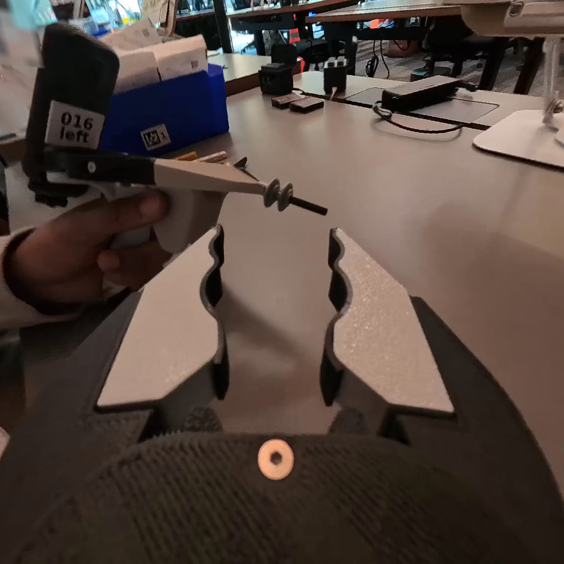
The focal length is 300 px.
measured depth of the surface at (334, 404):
17.9 centimeters
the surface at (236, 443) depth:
5.5 centimeters
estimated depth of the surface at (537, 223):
26.5 centimeters
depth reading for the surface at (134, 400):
6.5 centimeters
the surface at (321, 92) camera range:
62.9 centimeters
